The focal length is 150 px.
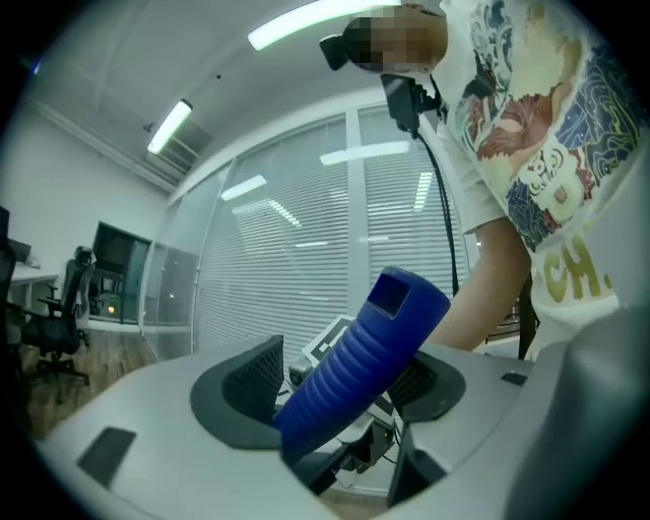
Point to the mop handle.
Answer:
(368, 350)

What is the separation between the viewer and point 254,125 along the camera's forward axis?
1.64 meters

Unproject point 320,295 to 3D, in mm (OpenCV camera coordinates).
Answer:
(-43, 177, 738)

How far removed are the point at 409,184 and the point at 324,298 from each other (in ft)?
2.44

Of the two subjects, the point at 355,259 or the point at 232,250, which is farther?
the point at 232,250

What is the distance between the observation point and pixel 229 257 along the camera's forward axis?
1.05m

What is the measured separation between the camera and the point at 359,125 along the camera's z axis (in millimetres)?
957

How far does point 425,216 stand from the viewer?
65.4 centimetres

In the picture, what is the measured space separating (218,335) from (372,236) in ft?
4.05

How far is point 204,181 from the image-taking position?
5.642ft

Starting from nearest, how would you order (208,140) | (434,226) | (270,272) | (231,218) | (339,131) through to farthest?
(434,226)
(270,272)
(339,131)
(231,218)
(208,140)

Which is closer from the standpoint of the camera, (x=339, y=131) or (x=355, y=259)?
(x=355, y=259)

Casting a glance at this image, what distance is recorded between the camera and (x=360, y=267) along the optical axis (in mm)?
703

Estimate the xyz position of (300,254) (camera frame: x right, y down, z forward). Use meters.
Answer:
(-0.161, -0.026, 0.837)

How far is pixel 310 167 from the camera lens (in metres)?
1.00

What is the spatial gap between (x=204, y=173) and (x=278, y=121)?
1.43 metres

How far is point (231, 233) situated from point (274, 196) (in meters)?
0.48

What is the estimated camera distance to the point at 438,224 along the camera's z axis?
0.62 metres
